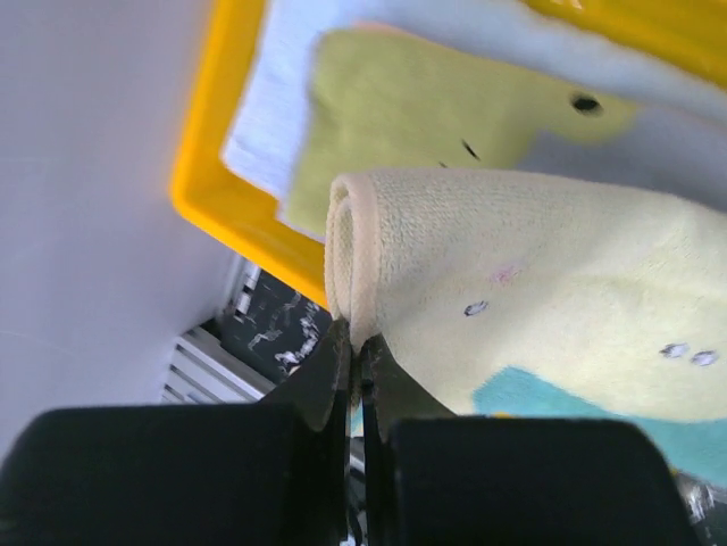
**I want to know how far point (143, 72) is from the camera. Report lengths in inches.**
10.2 inches.

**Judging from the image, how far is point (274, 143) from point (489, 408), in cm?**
Roughly 23.2 centimetres.

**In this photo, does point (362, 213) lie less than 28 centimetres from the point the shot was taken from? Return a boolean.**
true

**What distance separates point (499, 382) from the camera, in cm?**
It's 20.3 centimetres away.

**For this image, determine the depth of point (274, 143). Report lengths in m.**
About 0.322 metres from the camera.

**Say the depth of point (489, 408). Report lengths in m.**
The camera is 0.207 metres from point (489, 408).

